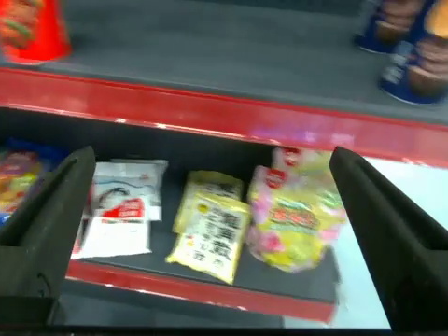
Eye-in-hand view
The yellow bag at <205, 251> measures 12.2 cm across.
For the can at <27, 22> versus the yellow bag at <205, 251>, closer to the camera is the can.
